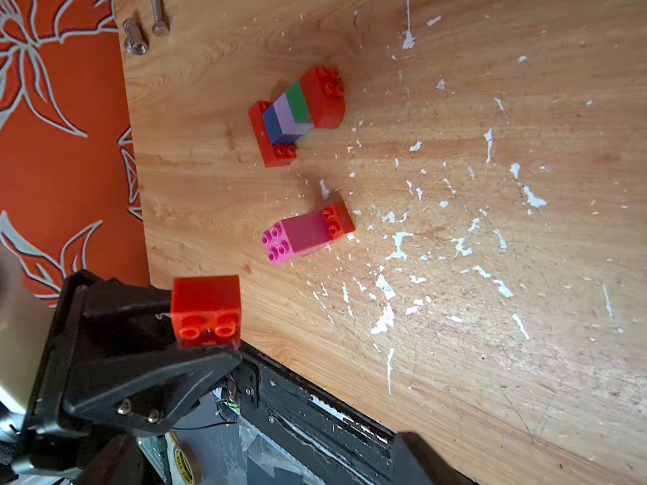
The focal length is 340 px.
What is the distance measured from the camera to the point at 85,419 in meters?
0.15

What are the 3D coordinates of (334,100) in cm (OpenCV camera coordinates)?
(0.7, -12.2, 32.6)

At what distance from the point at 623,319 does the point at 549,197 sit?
0.272 feet

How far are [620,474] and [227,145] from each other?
1.547 ft

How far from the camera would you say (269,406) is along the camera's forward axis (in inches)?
20.02

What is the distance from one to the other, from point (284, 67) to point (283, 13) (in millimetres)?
48

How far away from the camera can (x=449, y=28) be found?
27.8 cm

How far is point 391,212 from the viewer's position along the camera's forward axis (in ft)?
1.09

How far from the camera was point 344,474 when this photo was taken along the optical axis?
430 millimetres

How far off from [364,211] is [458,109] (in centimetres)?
11.0

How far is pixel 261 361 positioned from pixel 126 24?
565mm

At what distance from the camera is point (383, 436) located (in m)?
0.39

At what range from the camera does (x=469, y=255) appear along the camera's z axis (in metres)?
0.30

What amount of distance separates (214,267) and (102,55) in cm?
45.7

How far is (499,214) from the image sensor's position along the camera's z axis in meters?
0.28

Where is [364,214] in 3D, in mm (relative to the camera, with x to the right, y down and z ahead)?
(37, -25, 349)

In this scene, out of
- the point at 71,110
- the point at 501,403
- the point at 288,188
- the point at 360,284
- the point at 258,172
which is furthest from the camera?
the point at 71,110

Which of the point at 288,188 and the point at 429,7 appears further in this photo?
the point at 288,188

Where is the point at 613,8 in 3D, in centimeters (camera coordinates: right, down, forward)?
(15.9, -12.2, 22.9)

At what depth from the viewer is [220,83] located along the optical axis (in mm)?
444

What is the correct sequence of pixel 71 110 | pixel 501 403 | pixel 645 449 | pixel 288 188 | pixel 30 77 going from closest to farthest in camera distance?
pixel 645 449 → pixel 501 403 → pixel 288 188 → pixel 30 77 → pixel 71 110
